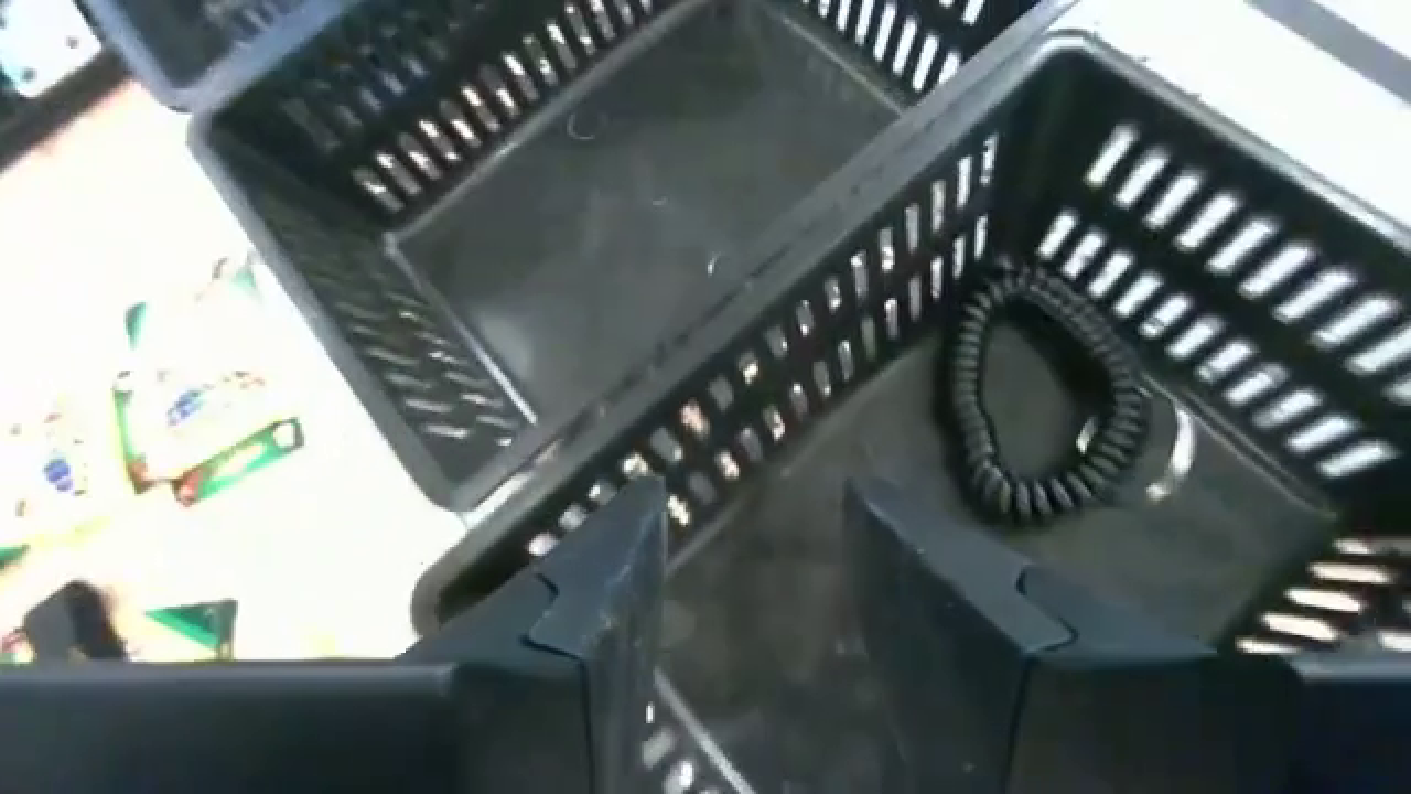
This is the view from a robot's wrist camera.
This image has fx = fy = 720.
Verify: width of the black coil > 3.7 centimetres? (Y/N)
Y
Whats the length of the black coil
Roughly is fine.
10 centimetres
